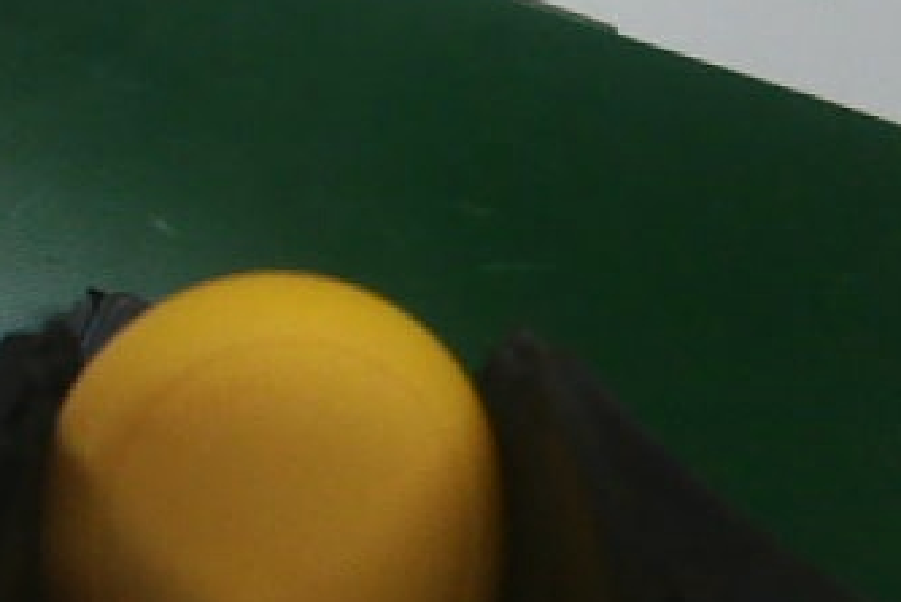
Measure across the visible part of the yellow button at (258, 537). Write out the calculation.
Physical size ~ 3.7 cm
Endpoints: (47, 537), (500, 537)
Size in the image = 500 - 47 = 453 px
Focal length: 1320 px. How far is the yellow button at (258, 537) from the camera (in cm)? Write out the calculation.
Depth = focal length * physical size / size in the image = 1320 * 3.7 / 453 = 10.8 cm
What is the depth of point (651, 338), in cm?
20.6
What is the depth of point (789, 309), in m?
0.21
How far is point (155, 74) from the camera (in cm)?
19.9
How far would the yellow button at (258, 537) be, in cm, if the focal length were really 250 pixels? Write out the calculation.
Depth = focal length * physical size / size in the image = 250 * 3.7 / 453 = 2.0 cm
